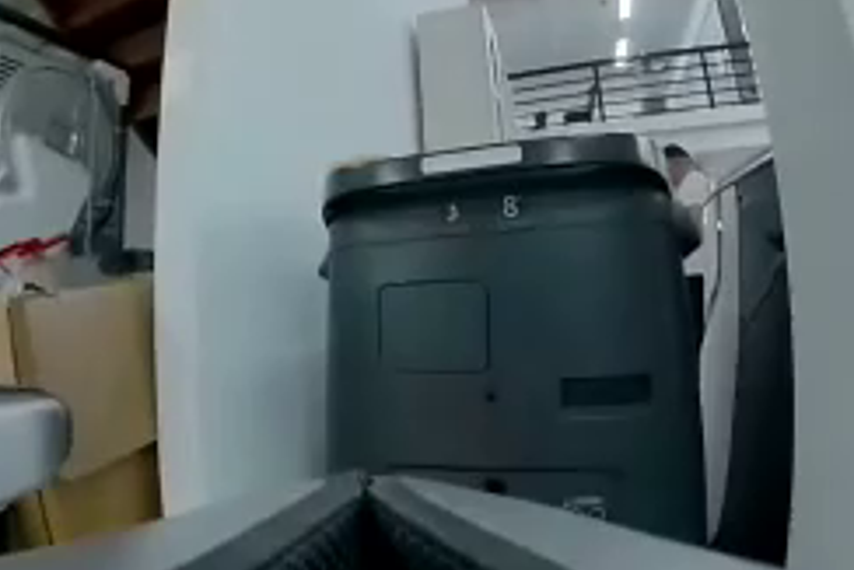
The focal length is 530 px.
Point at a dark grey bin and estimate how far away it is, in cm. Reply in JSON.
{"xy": [516, 326], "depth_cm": 68.7}
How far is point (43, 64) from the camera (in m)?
1.566
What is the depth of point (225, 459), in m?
0.808
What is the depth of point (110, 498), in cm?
73.0
